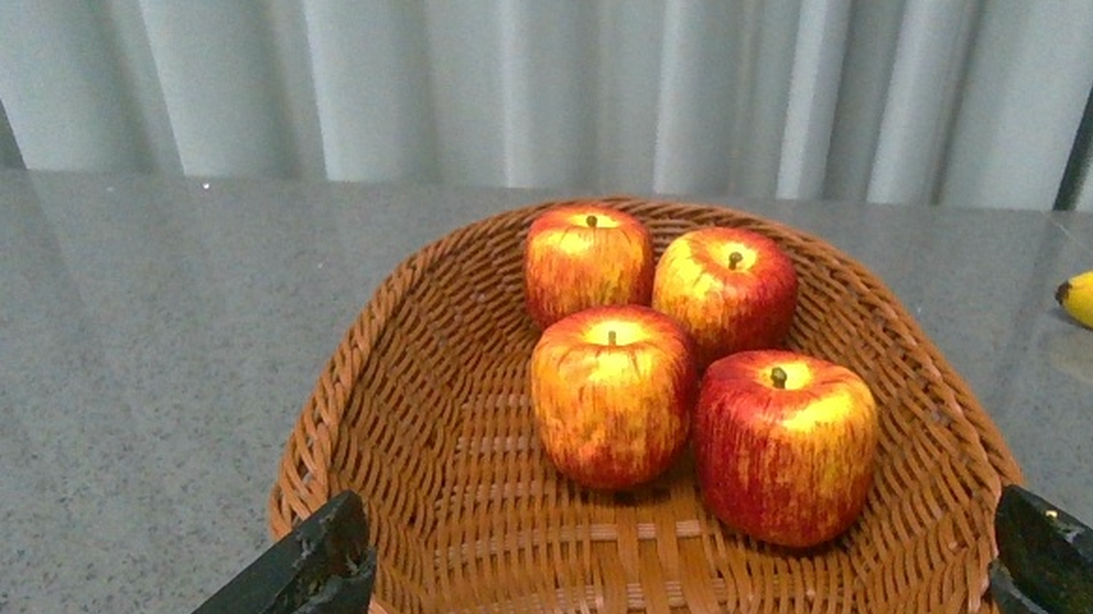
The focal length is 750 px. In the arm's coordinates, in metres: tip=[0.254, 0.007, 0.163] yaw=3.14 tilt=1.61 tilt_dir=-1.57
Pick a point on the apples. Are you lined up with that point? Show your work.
Apples: pixel (780, 445)
Going straight down, the gripper lands: below the picture
Gap right in the picture ≈ 0.054 m
Gap up in the picture ≈ 0.126 m
Picture right, in the arm's axes = (cos(yaw), sin(yaw)) = (cos(3.14), sin(3.14)) = (-1.000, 0.002)
Picture up, in the arm's axes = (-sin(yaw), cos(yaw)) = (-0.002, -1.000)
Move = gap right × picture right + gap up × picture up = 0.054 × (-1.000, 0.002) + 0.126 × (-0.002, -1.000) = (-0.054, -0.126) m
New position = tip + move = (0.254, 0.007) + (-0.054, -0.126) = (0.200, -0.119) m
Distance to move = √((-0.054)² + (-0.126)²) = 0.137 m
Lined up (within 0.02 m)? 0.137 ≥ 0.02, so no
